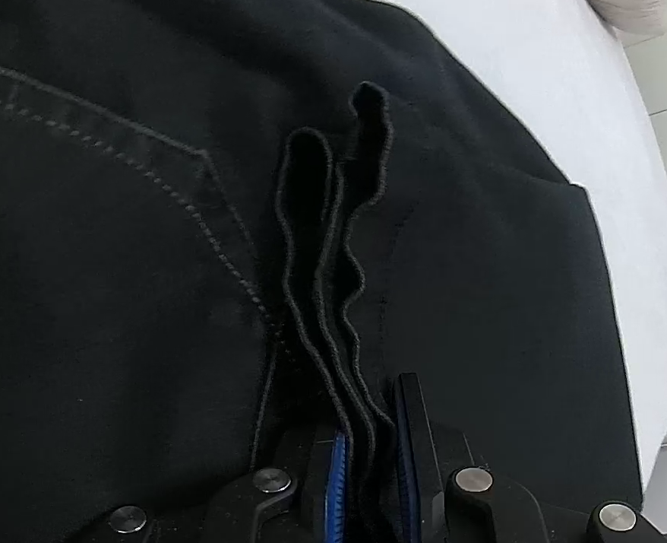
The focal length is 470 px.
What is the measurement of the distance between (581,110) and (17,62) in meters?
0.603

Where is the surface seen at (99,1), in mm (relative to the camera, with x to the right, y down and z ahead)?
(-74, -82, 116)

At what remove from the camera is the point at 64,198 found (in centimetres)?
10.1

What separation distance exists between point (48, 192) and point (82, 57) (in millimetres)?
43

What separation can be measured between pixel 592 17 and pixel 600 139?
0.546 meters

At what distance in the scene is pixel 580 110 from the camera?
1.698 feet

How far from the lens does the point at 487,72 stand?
33.1 cm

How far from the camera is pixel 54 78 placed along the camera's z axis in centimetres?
10.6

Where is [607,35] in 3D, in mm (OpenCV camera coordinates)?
(701, -621, 978)

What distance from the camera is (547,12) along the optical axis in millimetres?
532

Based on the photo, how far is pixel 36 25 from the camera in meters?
0.101

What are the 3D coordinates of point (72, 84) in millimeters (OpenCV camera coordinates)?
(-72, -51, 109)

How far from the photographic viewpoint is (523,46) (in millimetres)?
414

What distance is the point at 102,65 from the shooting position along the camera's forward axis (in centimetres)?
11.5

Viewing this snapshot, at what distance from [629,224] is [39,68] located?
27.38 inches

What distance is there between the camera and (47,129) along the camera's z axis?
0.101 metres

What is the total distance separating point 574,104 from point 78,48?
0.557 metres
